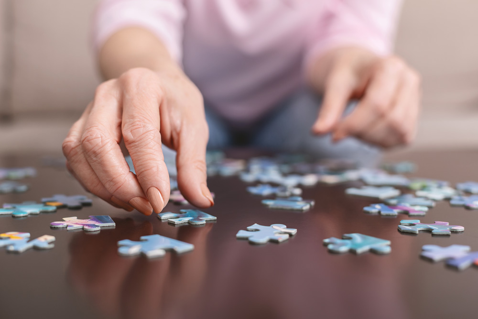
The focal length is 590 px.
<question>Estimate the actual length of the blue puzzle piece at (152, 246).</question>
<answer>I'd guess 3.2 centimetres.</answer>
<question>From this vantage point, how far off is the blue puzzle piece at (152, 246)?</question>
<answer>Maybe 24.7 centimetres.</answer>
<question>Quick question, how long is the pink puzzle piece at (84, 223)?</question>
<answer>That's around 3.0 centimetres.</answer>
